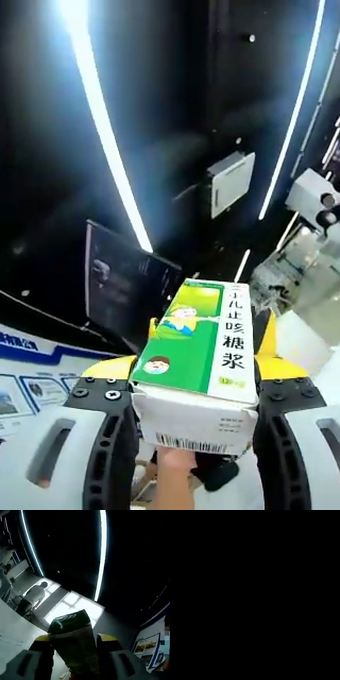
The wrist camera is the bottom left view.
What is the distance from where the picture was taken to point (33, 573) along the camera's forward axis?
4.664 meters

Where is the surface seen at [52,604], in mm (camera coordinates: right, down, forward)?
(-1427, 422, 3082)

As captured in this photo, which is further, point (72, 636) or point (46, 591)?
point (46, 591)

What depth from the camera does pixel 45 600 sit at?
10.673 feet

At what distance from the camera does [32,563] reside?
411.2 cm

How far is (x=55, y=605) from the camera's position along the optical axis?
3.060 meters

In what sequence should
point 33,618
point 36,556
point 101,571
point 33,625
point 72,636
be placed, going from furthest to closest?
point 36,556
point 33,618
point 101,571
point 33,625
point 72,636

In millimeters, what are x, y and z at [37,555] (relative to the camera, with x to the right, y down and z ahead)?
(-2696, -2385, 3317)

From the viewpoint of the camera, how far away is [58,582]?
13.341 ft

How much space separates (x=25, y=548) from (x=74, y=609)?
499.7cm

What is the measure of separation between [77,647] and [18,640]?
20.05 inches

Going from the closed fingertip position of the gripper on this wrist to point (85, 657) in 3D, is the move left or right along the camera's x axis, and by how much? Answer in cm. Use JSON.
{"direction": "right", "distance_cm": 2.0}

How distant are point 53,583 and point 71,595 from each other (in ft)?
4.968

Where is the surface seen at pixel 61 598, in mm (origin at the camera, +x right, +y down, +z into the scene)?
(-1051, 164, 3296)

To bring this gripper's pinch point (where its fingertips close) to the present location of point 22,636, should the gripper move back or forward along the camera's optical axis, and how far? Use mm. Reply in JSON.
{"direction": "forward", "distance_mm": 251}

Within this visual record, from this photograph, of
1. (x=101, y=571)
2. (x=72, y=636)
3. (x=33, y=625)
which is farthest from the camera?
(x=101, y=571)

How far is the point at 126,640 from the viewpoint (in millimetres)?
1963

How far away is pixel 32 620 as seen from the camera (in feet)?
7.690

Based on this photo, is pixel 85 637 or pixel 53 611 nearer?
pixel 85 637

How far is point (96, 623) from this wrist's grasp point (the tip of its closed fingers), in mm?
2630

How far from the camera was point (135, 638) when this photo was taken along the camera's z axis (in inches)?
71.88

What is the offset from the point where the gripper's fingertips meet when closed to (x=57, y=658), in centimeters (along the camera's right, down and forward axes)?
(-23.8, 57.4, 38.5)

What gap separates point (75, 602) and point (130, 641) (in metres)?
2.734

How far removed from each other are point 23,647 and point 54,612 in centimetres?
282.2

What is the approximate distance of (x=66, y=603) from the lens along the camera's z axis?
3.186 meters

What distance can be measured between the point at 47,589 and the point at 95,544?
3270 millimetres

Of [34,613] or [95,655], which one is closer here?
[95,655]
